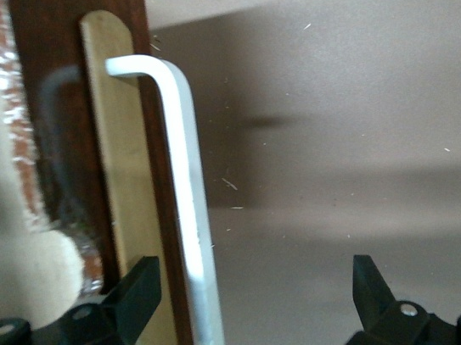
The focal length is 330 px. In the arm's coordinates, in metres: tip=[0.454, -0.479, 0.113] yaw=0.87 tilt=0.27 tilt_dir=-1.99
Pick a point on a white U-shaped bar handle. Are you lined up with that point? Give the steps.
White U-shaped bar handle: at (206, 321)
Spot straight below the gripper: (299, 194)
Gap right in the image ≈ -0.011 m
Gap up in the image ≈ -0.009 m
Image right, in the arm's axes = (cos(yaw), sin(yaw)) = (cos(0.87), sin(0.87)) = (0.645, 0.764)
Image up, in the arm's axes = (-sin(yaw), cos(yaw)) = (-0.764, 0.645)
Move = gap right * image right + gap up * image up = -0.011 * (0.645, 0.764) + (-0.009) * (-0.764, 0.645) = (0.000, -0.014) m
Target = tip + move = (0.454, -0.479) + (0.000, -0.014) = (0.454, -0.493) m
Distance to move = sqrt(0.000^2 + (-0.014)^2) = 0.014 m
Lined up (within 0.02 m)? 0.014 < 0.02, so yes
